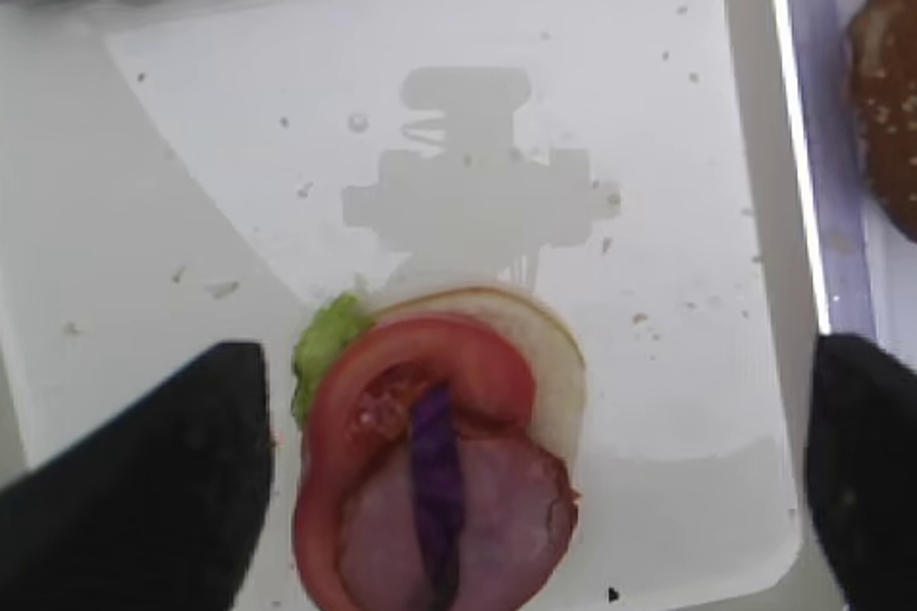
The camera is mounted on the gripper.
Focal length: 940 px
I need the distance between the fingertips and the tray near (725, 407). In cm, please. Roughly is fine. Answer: 19
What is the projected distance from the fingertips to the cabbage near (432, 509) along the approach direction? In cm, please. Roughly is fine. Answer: 10
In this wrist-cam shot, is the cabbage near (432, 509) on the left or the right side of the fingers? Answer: left
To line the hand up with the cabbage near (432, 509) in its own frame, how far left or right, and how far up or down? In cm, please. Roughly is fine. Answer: 3 left, then 10 down
